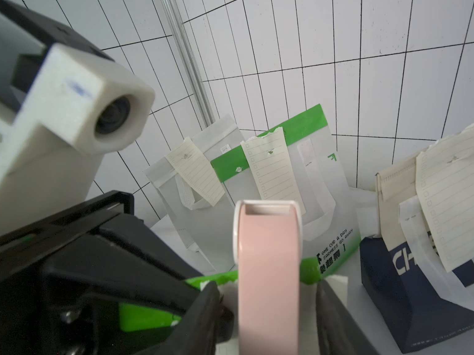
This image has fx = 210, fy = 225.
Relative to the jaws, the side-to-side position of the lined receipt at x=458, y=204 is 7.5 inches right.
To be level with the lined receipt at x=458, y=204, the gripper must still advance 4.3 inches.
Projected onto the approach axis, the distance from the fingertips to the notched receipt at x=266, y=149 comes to 8.9 inches.
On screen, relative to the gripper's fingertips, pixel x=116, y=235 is higher.
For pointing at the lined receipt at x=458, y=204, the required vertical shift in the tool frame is down.
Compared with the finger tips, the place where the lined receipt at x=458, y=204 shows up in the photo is higher.
